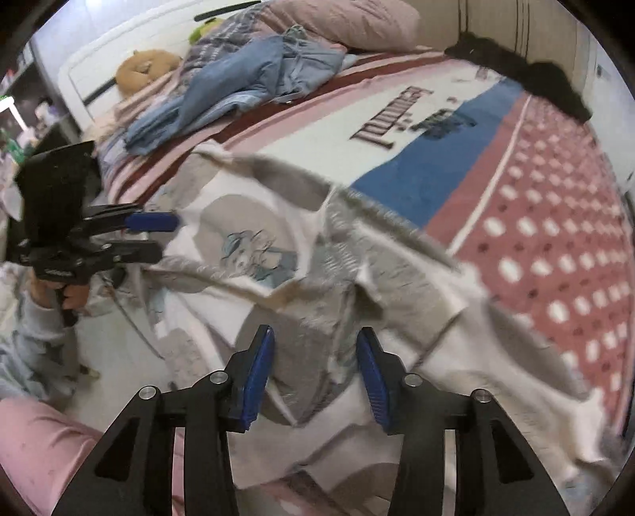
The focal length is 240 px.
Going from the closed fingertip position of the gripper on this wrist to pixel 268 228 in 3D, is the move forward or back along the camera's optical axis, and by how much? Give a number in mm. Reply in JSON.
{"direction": "forward", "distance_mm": 41}

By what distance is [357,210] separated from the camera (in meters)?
0.161

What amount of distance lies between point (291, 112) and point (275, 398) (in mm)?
387

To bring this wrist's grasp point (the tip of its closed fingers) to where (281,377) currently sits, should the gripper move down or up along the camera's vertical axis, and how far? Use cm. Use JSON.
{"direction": "down", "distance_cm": 2.2}

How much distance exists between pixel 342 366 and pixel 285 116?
14.23 inches

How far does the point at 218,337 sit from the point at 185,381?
45mm

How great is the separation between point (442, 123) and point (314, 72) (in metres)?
0.296

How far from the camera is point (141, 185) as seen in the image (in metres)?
0.331

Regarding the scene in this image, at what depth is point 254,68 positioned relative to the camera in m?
0.323

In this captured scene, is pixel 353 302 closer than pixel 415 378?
No

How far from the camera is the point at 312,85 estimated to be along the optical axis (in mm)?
373

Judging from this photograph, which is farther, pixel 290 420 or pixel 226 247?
pixel 226 247

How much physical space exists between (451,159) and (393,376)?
0.806 ft

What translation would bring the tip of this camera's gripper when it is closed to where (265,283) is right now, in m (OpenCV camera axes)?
(-0.030, -0.028, 0.020)

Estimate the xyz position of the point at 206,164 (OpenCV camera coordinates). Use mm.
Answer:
(-112, -112, 226)

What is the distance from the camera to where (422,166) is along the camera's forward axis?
0.716 feet

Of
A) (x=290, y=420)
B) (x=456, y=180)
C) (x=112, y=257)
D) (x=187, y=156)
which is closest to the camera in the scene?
(x=290, y=420)

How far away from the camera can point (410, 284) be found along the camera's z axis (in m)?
0.123

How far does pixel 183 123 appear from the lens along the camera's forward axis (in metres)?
0.358

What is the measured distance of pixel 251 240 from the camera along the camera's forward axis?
0.170 m

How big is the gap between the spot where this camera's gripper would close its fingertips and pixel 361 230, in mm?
72

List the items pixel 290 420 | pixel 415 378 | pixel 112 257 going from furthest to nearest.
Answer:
pixel 112 257 > pixel 290 420 > pixel 415 378

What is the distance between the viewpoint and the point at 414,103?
0.312m

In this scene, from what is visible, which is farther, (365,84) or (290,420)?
(365,84)

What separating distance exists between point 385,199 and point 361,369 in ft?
0.487

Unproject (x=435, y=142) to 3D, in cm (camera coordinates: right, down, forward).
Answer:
(15.0, -15.5, 24.1)

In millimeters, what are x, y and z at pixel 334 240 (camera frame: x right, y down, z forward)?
(12, -16, 133)
